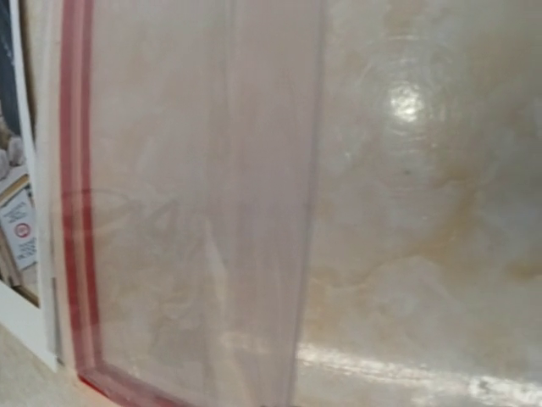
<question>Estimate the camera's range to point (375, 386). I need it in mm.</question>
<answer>Approximately 171 mm</answer>
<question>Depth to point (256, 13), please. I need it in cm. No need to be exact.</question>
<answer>Approximately 19 cm</answer>
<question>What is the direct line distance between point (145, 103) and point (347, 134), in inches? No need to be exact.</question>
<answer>Approximately 5 in</answer>
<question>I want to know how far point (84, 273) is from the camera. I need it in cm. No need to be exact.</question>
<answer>Approximately 29 cm</answer>
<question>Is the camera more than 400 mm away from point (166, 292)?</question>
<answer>No</answer>
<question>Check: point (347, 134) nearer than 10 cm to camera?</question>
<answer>No</answer>
